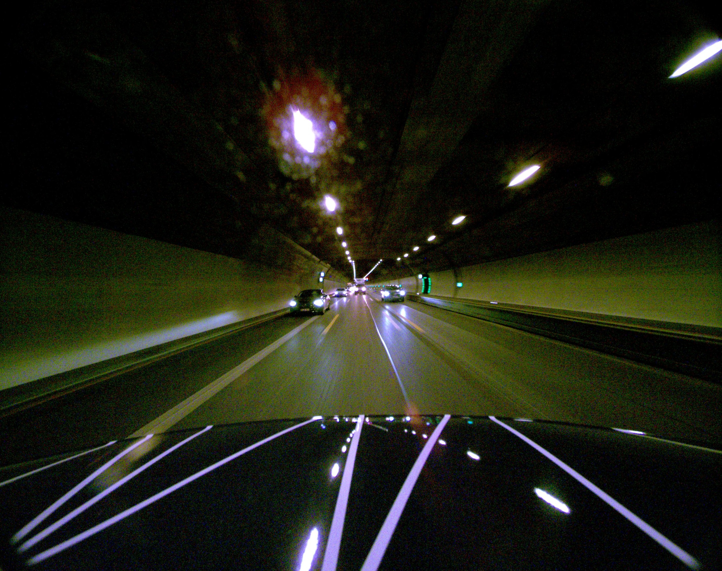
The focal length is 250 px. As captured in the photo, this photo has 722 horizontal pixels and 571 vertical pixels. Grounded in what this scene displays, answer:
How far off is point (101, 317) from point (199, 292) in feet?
12.0

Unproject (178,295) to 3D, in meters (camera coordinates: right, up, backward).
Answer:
(-6.03, -0.25, -8.31)

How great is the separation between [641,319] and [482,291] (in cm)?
1187

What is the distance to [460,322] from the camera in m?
10.9

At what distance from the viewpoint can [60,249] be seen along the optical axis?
4.99 metres

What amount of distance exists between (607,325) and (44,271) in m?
15.3

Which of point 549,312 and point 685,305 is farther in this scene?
point 549,312

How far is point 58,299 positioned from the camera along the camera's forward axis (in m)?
5.02

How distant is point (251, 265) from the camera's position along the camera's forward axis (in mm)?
13562

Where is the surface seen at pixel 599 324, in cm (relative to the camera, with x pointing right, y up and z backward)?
(862, -133, -923)

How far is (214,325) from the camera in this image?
976cm

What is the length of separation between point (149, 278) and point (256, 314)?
6807mm

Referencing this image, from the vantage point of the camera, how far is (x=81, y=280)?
17.8 ft

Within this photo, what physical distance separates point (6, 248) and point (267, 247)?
10.5 meters

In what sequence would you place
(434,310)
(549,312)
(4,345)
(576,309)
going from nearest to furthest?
(4,345) → (576,309) → (549,312) → (434,310)

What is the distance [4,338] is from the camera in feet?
13.7

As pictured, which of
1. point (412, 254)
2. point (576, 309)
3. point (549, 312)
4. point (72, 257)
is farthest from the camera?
point (412, 254)

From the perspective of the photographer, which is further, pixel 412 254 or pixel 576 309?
pixel 412 254

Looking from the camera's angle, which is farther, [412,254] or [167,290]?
[412,254]

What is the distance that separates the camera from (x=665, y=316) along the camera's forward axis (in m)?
8.05

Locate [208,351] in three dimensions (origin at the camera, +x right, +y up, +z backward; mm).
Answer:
(-4271, -1748, -7051)

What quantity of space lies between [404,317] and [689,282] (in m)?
9.60

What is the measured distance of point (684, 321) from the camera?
7.56 meters
